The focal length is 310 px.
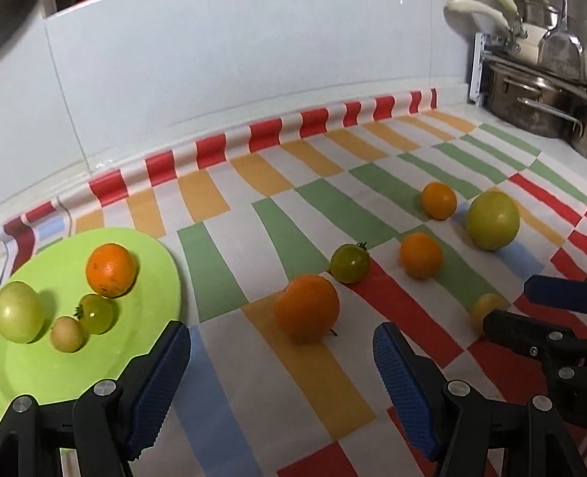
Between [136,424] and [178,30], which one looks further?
[178,30]

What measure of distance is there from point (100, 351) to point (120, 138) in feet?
0.851

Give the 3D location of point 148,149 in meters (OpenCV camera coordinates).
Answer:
(-0.178, -0.111, 0.348)

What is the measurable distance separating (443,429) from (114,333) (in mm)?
212

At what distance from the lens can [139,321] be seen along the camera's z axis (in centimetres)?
19.4

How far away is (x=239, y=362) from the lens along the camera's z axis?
0.591 feet

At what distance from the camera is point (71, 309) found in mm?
210

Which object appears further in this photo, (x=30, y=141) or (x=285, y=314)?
(x=30, y=141)

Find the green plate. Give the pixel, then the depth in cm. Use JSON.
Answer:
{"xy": [30, 378], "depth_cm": 15.5}

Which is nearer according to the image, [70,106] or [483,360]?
[483,360]

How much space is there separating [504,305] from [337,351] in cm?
11.8

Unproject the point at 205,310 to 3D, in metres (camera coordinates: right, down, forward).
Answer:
(-0.063, 0.051, 0.213)

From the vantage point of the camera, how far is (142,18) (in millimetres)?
256

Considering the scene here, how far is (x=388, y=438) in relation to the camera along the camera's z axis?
5.42 inches

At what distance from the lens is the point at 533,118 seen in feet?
1.460

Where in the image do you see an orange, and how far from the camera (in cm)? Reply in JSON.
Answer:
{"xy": [307, 307], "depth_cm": 17.3}

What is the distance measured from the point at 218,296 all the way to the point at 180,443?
0.110 metres

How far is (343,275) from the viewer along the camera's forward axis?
21.5 centimetres

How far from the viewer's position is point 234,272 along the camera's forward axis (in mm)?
240
